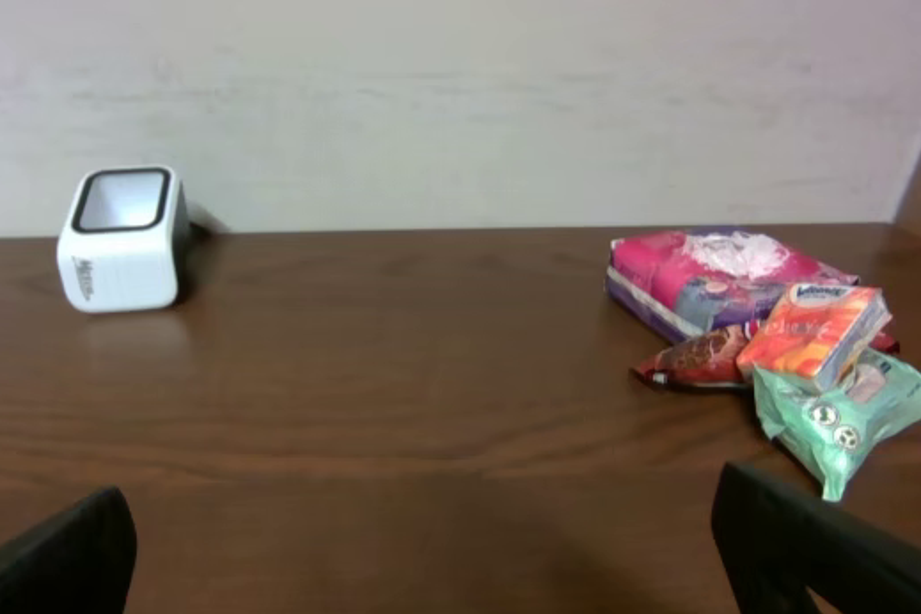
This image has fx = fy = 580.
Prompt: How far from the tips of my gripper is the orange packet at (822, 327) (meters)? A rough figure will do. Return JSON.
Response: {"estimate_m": 0.35}

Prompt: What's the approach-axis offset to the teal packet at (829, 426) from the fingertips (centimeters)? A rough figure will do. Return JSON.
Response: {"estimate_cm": 18}

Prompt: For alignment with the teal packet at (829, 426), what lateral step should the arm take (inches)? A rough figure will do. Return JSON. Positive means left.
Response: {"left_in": -9}

